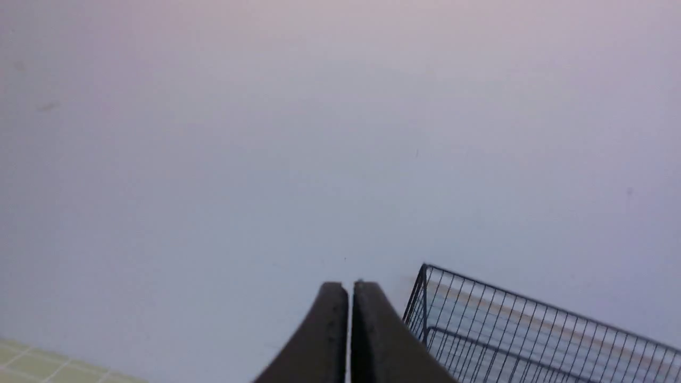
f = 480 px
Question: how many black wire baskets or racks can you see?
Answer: Just one

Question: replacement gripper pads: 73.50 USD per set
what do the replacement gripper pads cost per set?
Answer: The replacement gripper pads cost 73.50 USD per set.

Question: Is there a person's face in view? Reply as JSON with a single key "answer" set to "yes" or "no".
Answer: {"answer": "no"}

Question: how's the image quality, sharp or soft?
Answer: Soft and a bit blurry

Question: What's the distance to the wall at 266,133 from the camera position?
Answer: 524 millimetres

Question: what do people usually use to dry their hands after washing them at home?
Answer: A hand towel

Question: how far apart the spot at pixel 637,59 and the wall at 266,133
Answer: 406 millimetres

